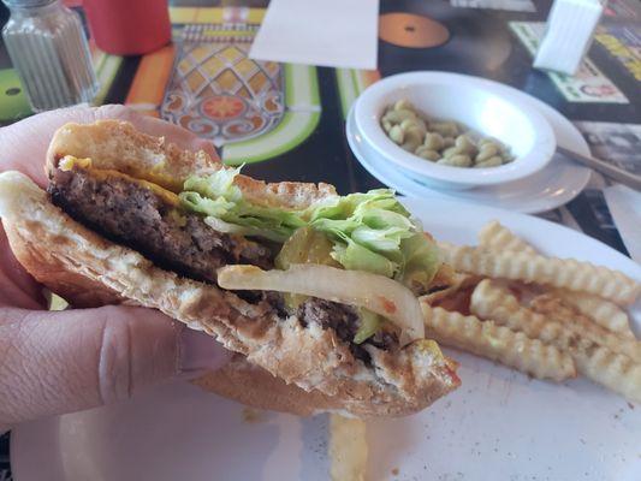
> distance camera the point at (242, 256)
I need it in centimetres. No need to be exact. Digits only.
25
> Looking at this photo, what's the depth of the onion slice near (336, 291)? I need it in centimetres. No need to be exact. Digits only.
24
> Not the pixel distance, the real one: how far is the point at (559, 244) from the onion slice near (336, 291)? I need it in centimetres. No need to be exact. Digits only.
15
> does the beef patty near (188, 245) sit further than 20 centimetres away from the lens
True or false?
True
